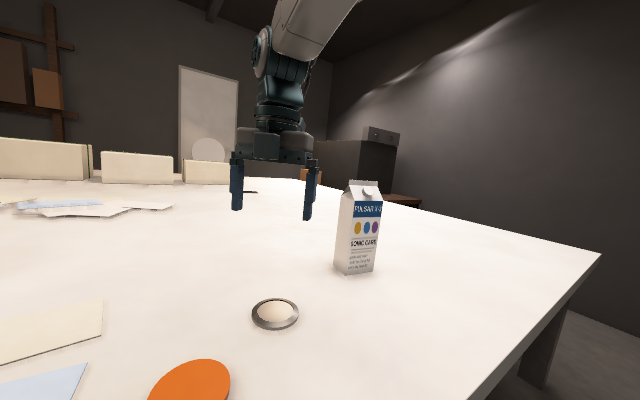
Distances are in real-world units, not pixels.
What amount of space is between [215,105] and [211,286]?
3.692m

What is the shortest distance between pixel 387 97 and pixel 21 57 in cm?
422.3

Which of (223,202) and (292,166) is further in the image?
(292,166)

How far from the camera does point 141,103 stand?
3.123 metres

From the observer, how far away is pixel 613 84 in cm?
181.0

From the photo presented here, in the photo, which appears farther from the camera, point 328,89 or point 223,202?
point 328,89

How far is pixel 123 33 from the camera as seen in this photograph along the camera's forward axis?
9.523 ft

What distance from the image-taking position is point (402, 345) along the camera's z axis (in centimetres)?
40.7

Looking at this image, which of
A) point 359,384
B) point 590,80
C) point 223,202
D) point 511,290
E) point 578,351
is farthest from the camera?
point 590,80

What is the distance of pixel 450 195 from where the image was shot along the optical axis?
2.821 m

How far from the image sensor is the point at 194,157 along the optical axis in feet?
10.313

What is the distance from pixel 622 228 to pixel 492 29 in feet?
7.110

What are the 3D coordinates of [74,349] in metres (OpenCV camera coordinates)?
(-0.352, 0.214, 0.336)

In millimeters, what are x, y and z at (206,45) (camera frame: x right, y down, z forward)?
(-1650, -2246, 3409)

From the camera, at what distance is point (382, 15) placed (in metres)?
3.020

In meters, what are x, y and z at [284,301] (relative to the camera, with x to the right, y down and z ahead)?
(-0.074, 0.211, 0.487)

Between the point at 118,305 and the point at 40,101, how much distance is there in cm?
354.5

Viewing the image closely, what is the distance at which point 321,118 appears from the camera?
472.8 centimetres

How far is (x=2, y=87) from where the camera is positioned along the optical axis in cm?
234.2

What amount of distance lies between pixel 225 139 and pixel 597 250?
14.369 ft

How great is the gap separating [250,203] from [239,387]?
1.227 metres

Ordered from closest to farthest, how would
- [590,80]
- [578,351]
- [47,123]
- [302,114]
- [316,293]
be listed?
1. [316,293]
2. [578,351]
3. [590,80]
4. [47,123]
5. [302,114]

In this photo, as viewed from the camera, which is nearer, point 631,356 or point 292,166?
point 631,356
